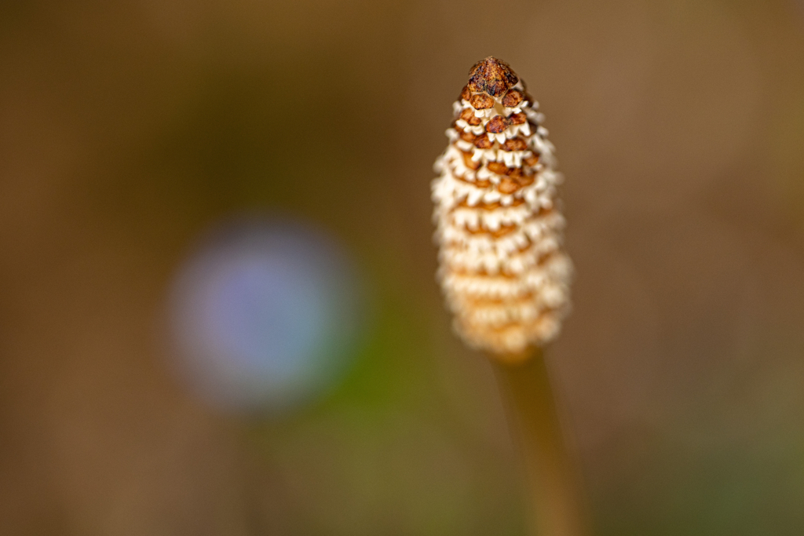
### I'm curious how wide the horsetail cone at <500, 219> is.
~1.0cm

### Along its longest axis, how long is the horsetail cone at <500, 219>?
~2.4cm

